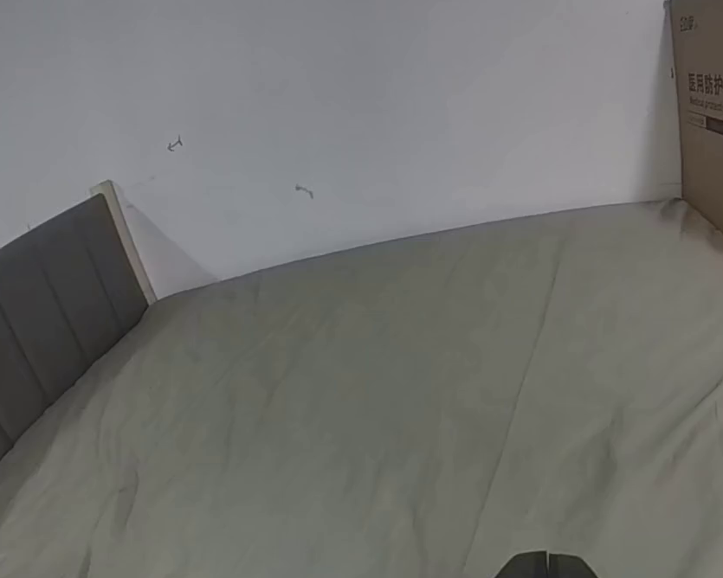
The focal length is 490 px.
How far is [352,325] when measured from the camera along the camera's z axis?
2.689 ft

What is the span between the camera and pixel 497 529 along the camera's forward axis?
360 mm

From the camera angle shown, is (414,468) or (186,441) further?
(186,441)

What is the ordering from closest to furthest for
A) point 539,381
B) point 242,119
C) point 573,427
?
point 573,427
point 539,381
point 242,119

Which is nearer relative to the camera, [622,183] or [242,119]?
[622,183]

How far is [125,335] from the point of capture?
1.30 meters

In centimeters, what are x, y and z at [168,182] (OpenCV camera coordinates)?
(-55.8, -30.0, 135.2)

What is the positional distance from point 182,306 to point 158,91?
1.881 feet

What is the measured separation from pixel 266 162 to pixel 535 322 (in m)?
0.87

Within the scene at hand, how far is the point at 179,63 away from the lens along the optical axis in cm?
121.1

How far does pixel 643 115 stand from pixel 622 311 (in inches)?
25.74

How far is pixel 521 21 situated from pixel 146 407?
1.07m

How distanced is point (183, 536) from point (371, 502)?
22.3 centimetres

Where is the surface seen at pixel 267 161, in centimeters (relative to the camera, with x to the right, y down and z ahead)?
(-25.4, -32.3, 126.3)

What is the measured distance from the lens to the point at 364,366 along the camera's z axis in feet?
2.24

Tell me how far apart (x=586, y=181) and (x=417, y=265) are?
1.561 ft

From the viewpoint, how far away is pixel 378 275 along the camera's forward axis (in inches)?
39.55

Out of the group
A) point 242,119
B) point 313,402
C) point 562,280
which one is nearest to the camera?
point 313,402

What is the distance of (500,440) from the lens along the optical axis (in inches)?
17.98

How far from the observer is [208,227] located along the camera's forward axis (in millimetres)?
1378

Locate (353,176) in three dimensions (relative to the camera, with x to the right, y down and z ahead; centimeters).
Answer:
(-2.9, -27.7, 122.6)

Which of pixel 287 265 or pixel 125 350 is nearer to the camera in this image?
pixel 125 350

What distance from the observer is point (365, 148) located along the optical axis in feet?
3.91
